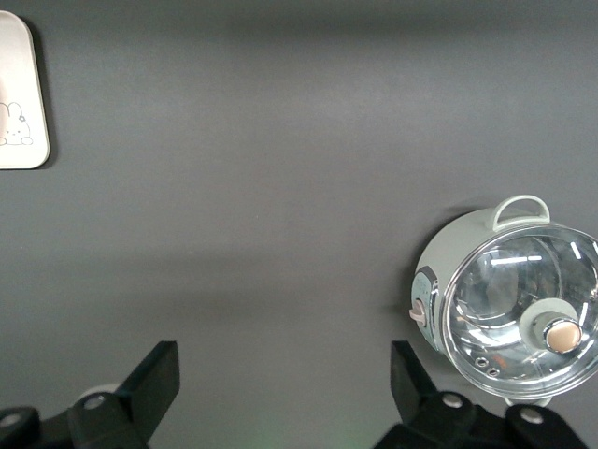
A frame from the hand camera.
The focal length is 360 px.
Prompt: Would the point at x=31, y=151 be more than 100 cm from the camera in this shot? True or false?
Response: False.

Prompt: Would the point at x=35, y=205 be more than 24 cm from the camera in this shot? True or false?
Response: True.

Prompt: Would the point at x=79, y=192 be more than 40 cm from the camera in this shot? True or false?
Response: True.

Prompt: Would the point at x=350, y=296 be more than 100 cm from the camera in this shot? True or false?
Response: False.

